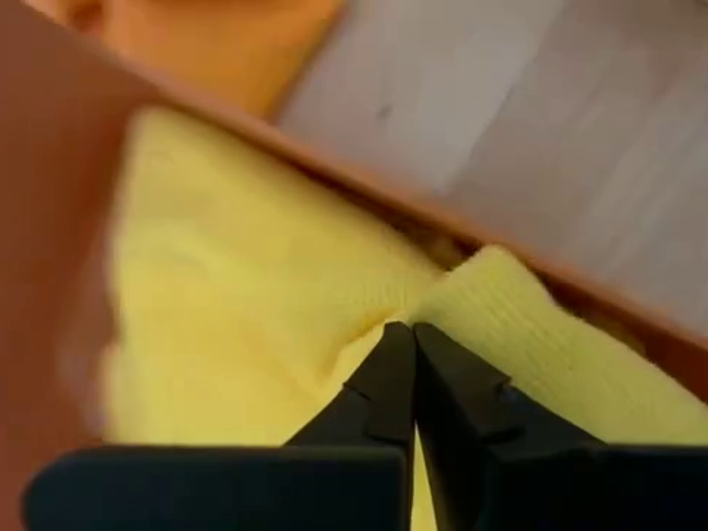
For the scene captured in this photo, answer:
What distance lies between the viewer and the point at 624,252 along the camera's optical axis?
180 millimetres

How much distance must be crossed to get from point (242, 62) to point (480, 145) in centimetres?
10.1

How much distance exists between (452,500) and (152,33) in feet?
0.679

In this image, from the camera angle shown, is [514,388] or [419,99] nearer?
[514,388]

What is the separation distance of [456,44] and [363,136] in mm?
50

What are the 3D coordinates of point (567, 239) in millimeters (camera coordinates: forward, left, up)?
(184, -83, 10)

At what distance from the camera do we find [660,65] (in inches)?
6.69

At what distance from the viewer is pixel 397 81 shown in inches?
7.52

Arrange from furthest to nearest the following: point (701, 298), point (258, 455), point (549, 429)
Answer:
point (701, 298)
point (549, 429)
point (258, 455)

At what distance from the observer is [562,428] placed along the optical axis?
0.061 m

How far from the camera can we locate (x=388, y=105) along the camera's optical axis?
19.3 centimetres

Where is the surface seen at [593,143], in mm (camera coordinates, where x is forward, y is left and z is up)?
(178, -90, 46)

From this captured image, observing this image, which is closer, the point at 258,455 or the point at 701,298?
the point at 258,455

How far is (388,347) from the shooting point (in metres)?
0.090

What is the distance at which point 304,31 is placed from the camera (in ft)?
0.627

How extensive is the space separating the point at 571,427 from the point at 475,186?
139 millimetres

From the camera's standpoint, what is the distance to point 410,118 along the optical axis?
0.628ft
